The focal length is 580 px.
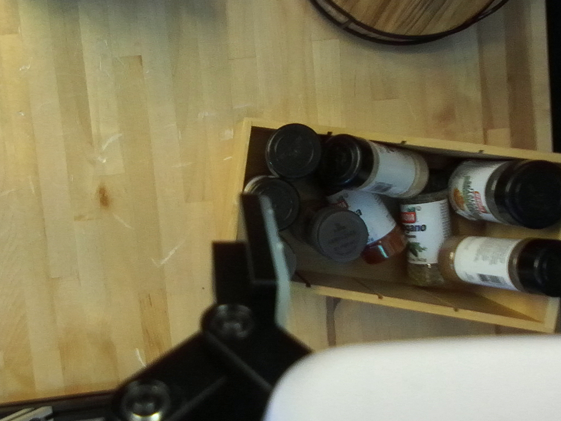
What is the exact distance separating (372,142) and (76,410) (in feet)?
1.25

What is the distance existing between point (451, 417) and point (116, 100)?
519 mm

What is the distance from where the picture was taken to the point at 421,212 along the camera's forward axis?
22.04 inches

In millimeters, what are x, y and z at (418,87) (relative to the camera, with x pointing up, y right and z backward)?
(124, 137, -606)

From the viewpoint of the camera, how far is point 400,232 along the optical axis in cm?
57.4

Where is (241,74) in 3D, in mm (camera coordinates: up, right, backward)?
(135, -40, -570)

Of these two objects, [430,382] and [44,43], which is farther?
[44,43]

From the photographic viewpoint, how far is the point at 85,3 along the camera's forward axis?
0.54m

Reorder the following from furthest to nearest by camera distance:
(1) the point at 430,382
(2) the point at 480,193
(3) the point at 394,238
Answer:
(3) the point at 394,238 → (2) the point at 480,193 → (1) the point at 430,382

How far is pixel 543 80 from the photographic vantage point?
2.069ft

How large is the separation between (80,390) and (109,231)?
0.17m

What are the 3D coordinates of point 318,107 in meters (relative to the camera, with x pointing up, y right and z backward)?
(0.104, 0.037, -0.588)

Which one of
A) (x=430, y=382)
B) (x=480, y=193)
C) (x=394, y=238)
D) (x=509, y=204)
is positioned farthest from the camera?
(x=394, y=238)

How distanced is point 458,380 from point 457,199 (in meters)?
0.49

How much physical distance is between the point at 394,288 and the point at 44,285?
1.121ft

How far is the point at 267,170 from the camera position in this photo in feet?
1.80

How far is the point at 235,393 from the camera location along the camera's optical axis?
112mm

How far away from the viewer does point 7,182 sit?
0.53 metres

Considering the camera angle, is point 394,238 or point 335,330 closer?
point 394,238

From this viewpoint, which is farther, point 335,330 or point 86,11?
point 335,330

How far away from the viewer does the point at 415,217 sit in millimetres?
562

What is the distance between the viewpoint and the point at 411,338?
2.050ft

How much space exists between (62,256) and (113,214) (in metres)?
0.07
